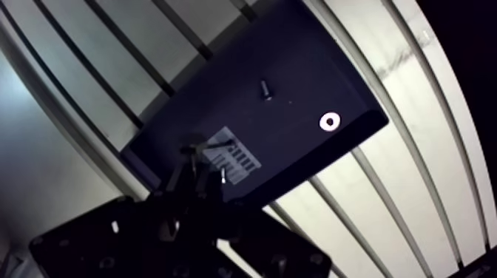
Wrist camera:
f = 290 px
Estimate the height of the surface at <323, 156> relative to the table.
~0.7 inches.
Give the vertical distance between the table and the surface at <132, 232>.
~6.5 inches.
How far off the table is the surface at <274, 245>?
~6.2 inches.
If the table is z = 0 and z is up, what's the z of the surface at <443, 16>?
~0.0 inches.
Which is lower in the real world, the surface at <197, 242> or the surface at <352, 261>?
The surface at <352, 261>.
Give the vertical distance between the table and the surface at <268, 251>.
~6.3 inches.
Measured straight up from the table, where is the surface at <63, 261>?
~7.3 inches.
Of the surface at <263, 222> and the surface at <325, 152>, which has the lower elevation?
The surface at <325, 152>.
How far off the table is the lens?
~9.3 inches.
